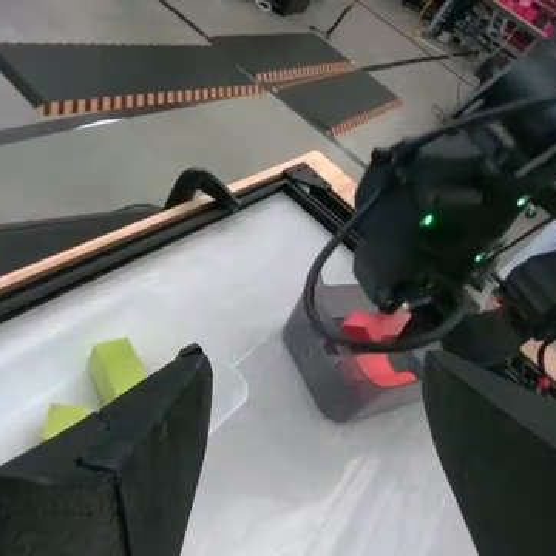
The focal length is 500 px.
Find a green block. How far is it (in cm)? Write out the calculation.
Position in the image: (118, 369)
Endpoints: (92, 379), (137, 356)
Span in the image = √((137 − 92)² + (379 − 356)²) = 51 px
True span ≈ 3.9 cm
Depth = focal length × true span ÷ span in the image = 500 × 3.9 ÷ 51 = 38.2 cm
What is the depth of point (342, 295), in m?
0.554
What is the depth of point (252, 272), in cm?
58.1
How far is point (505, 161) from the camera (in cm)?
31.6
